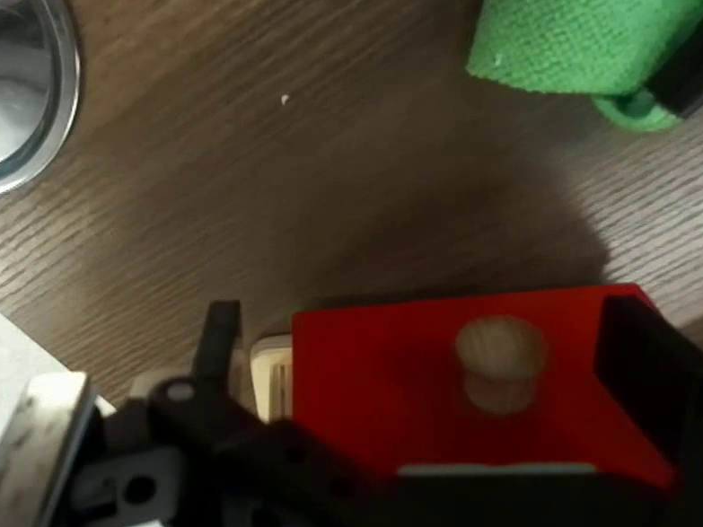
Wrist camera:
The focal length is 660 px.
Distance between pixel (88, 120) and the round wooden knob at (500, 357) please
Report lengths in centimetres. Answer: Around 13.8 cm.
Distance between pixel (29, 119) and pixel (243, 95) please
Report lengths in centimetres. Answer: Around 6.5 cm.
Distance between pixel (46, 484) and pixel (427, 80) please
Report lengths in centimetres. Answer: Around 15.0 cm.
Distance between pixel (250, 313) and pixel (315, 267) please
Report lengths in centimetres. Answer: Around 3.1 cm.
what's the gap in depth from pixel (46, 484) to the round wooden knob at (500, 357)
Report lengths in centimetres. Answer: Around 7.6 cm.
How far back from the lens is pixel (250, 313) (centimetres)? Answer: Around 23.8 cm.
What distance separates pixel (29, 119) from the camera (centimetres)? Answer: Around 19.2 cm.
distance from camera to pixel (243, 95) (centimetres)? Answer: Around 19.5 cm.
